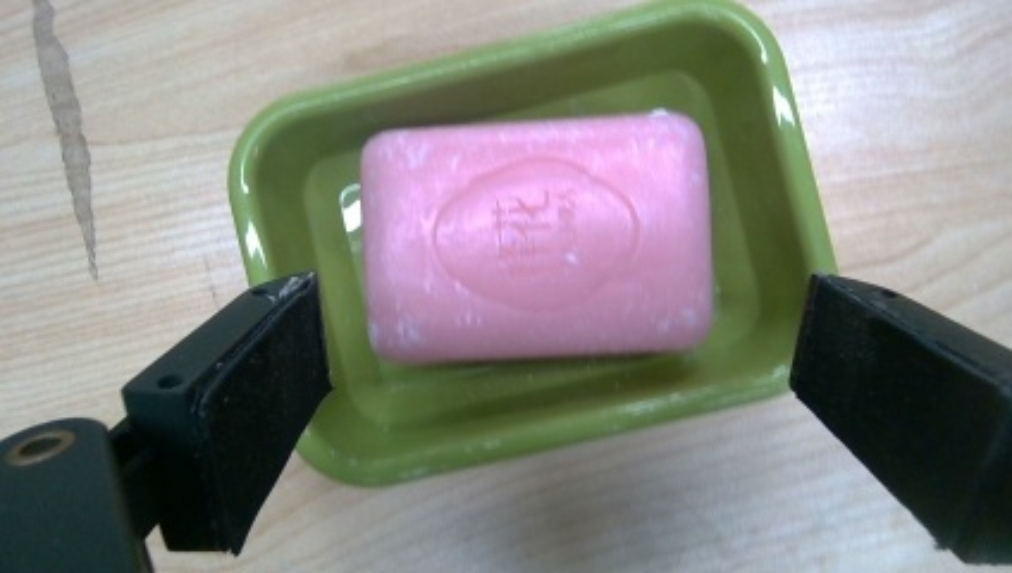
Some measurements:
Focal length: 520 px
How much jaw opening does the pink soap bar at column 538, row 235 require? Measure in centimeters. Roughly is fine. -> 5 cm
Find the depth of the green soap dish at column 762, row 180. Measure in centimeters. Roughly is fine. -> 12 cm
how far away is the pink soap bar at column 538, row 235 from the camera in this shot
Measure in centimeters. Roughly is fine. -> 11 cm
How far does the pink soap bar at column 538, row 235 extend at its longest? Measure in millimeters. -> 76 mm
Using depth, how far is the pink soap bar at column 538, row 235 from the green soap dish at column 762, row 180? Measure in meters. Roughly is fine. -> 0.06 m
